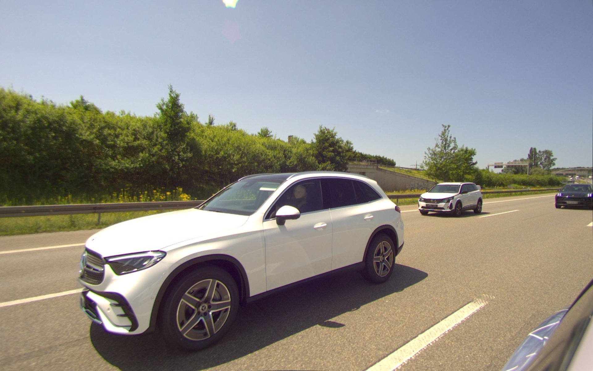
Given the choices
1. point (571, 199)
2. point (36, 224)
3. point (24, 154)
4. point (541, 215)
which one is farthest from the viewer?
point (571, 199)

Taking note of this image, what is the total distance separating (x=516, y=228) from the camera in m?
10.2

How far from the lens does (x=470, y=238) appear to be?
8247 mm

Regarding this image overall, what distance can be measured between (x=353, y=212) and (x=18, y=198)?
740 inches

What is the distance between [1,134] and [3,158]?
1.29m

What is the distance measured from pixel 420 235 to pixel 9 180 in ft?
67.6

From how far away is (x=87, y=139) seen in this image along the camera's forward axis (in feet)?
59.1

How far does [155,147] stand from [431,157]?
39.8m

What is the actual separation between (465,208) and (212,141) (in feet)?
56.8

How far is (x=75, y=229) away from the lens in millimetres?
9641

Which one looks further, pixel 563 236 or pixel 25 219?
pixel 25 219

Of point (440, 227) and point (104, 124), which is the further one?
point (104, 124)

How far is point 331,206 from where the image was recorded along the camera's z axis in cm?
442

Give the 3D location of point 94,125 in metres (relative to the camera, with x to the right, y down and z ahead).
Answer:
(-11.98, -3.29, 18.59)

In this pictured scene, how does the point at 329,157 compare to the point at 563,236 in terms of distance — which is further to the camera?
the point at 329,157

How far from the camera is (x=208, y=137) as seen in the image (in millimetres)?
26412

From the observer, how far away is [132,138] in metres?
19.3

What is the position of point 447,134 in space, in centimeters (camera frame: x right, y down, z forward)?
(2337, -689, 4620)

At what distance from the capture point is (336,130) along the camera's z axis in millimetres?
33158

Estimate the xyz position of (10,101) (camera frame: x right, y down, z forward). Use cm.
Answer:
(-1519, -417, 1652)

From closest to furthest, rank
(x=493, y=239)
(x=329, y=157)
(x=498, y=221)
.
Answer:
(x=493, y=239) < (x=498, y=221) < (x=329, y=157)

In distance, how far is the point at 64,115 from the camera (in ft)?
58.7

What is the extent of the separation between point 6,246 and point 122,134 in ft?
44.9
